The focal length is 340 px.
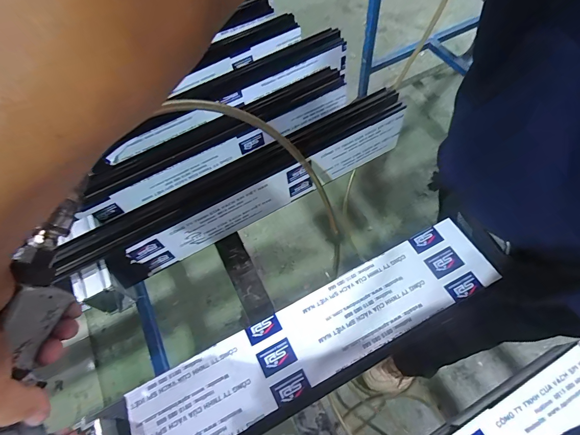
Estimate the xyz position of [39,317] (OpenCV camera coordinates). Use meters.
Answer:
(-0.182, 0.073, 0.244)

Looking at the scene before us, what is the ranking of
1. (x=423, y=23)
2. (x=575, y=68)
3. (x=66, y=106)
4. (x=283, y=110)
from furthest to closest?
(x=423, y=23)
(x=283, y=110)
(x=575, y=68)
(x=66, y=106)

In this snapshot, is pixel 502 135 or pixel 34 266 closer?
pixel 34 266

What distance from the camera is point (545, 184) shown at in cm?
27.5

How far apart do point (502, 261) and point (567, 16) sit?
0.316 m

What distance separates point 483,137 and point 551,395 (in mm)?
288

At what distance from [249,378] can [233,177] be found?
0.258 meters

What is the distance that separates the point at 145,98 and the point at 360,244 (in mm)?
1327

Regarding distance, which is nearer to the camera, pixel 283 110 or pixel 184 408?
pixel 184 408

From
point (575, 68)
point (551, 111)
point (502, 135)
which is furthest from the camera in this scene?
point (502, 135)

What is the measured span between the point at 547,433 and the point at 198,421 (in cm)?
37.0

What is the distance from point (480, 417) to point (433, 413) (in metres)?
0.882

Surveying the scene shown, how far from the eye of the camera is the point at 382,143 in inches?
22.61

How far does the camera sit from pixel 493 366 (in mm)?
1190

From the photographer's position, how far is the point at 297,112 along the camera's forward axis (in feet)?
1.813

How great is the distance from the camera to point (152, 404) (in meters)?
0.391

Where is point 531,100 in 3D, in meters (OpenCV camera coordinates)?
(0.169, -0.082, 0.235)

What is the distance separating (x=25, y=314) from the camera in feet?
0.766

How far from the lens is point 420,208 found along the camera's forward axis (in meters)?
1.519

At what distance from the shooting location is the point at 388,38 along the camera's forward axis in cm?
205.5

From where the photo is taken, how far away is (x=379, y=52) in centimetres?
202.9

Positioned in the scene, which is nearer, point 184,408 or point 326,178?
point 184,408

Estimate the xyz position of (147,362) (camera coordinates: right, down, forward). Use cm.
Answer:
(-57.3, 58.1, 134.7)
